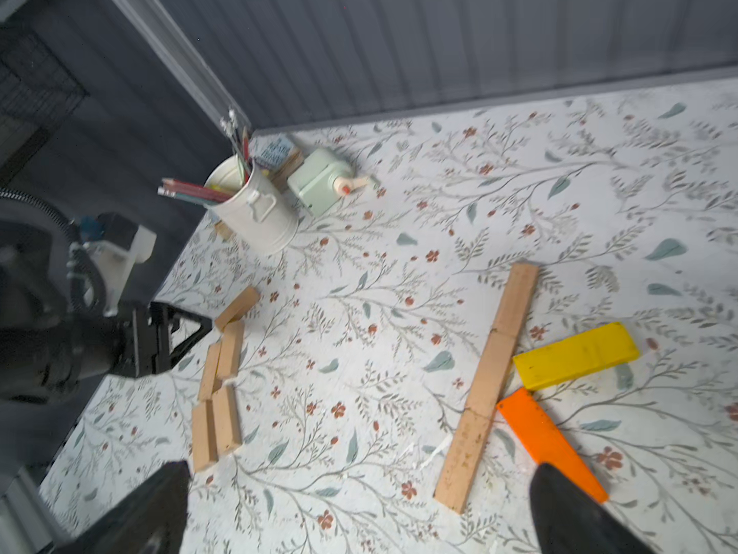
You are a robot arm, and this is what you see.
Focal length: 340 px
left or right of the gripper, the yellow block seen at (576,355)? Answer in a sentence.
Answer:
With the gripper as reference, the yellow block seen at (576,355) sits to the right.
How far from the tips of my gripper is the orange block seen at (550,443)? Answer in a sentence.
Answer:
Right now, the orange block seen at (550,443) is 24.4 cm from the gripper tips.
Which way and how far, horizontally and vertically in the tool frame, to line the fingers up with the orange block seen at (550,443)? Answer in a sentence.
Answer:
The in-plane displacement from the gripper axis to the orange block seen at (550,443) amounts to 15.0 cm to the right and 13.9 cm down.
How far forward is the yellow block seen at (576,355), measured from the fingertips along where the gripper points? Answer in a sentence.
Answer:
Looking down the gripper's axis, the fingertips are behind the yellow block seen at (576,355) by 17.9 cm.
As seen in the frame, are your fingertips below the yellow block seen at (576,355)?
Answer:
Yes.
